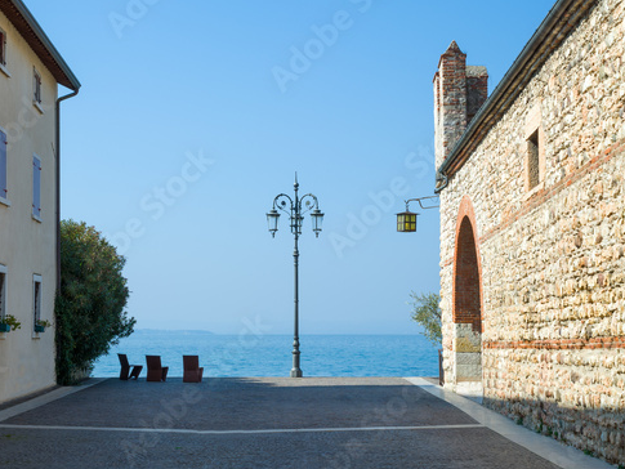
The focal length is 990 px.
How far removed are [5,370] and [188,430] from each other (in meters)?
6.94

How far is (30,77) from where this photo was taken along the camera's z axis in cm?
2232

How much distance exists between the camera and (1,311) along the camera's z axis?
1925 cm

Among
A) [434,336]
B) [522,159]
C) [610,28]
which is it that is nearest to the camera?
[610,28]

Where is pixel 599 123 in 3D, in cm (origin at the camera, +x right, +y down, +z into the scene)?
(319, -124, 1115)

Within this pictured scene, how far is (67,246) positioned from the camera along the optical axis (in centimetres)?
2635

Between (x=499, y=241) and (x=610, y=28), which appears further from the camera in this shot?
(x=499, y=241)

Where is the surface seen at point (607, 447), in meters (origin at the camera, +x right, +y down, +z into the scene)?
(3.14, 2.28, 10.79)

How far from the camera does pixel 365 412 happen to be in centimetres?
1700

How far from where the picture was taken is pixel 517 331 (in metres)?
16.0

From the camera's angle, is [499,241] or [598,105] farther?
[499,241]

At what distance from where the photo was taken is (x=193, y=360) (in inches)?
1055

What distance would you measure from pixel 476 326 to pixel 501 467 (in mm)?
12811

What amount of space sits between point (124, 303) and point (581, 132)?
18523 mm

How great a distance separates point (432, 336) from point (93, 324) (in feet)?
52.3

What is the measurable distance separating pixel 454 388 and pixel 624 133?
13733 mm

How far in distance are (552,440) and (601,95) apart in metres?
4.62

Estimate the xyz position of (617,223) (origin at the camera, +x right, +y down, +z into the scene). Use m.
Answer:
(3.19, -0.12, 10.54)

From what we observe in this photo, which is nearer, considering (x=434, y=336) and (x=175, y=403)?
(x=175, y=403)

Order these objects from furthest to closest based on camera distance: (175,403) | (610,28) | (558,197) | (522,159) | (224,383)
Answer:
(224,383) > (175,403) > (522,159) > (558,197) > (610,28)

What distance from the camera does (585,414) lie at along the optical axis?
11699 millimetres

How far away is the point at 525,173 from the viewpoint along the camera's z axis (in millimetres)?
15362

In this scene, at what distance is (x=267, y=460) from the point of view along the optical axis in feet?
35.3
